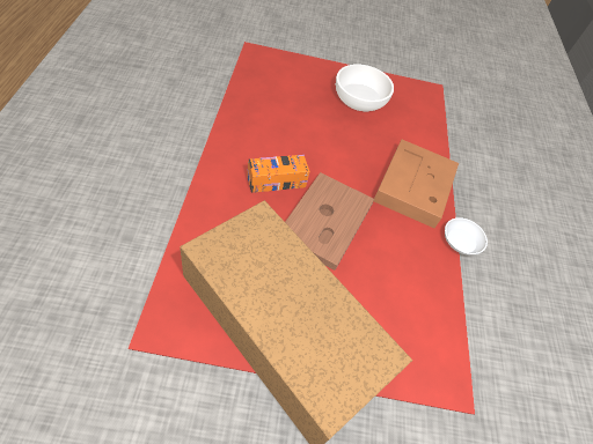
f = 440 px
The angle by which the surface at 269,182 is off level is 90 degrees.
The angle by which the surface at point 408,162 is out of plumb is 90 degrees.
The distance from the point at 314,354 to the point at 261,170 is 256 millimeters.
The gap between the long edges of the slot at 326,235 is 15 millimeters.
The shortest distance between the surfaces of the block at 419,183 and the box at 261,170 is 95 millimeters.
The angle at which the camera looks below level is 53 degrees.
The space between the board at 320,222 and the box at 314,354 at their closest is 10 millimeters.
